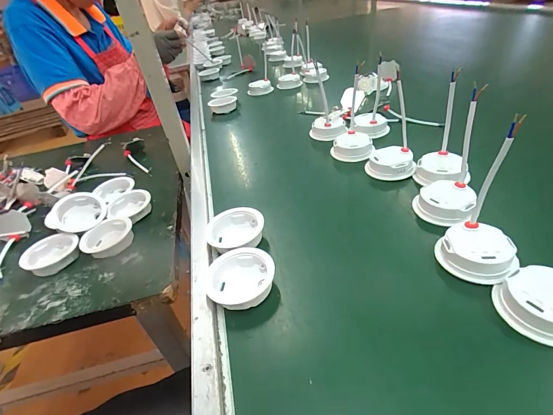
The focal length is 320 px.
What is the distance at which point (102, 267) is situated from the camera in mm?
439

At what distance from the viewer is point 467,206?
36.3 cm

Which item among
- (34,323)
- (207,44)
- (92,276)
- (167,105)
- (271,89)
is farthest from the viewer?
(207,44)

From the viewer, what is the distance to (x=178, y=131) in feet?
1.855

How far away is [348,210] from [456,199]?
18.3 cm

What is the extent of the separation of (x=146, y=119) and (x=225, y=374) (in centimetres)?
97.5

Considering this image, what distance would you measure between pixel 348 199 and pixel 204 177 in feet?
0.809

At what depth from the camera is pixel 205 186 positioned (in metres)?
0.526

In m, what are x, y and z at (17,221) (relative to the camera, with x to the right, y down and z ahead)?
(-0.429, 0.024, 0.521)

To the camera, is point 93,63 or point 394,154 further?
point 93,63

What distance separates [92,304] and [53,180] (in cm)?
36.6

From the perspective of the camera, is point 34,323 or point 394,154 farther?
point 394,154

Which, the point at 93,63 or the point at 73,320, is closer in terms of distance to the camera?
the point at 73,320

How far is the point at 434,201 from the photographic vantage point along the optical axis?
374 millimetres

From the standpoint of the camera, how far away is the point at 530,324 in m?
0.255

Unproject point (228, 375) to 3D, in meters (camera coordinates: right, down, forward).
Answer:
(-0.041, 0.143, 0.268)

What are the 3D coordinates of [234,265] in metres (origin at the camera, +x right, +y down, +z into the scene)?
(-0.047, 0.066, 0.356)

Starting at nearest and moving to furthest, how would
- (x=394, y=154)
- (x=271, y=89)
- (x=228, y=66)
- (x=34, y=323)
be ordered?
(x=34, y=323) < (x=394, y=154) < (x=271, y=89) < (x=228, y=66)

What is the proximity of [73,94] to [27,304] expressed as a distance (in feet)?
1.979

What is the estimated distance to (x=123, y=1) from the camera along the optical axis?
444 millimetres

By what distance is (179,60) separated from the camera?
1371 mm

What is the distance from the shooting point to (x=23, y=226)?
52.2cm

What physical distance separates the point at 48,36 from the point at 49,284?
0.703 meters
